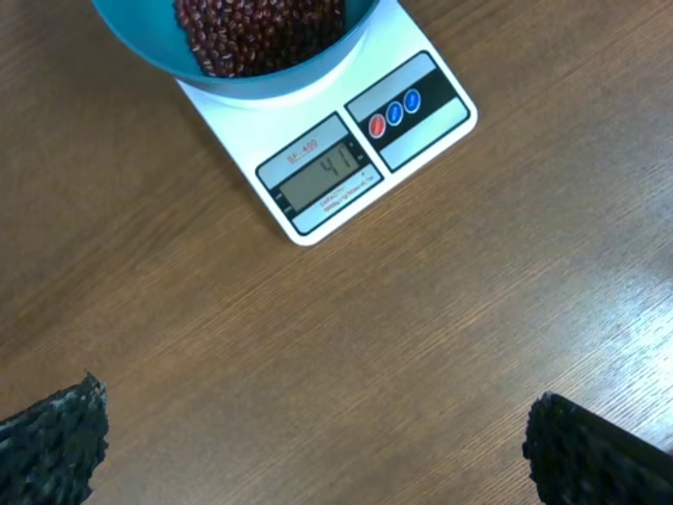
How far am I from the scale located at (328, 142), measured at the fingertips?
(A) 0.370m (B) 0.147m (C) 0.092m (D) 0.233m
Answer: (D) 0.233m
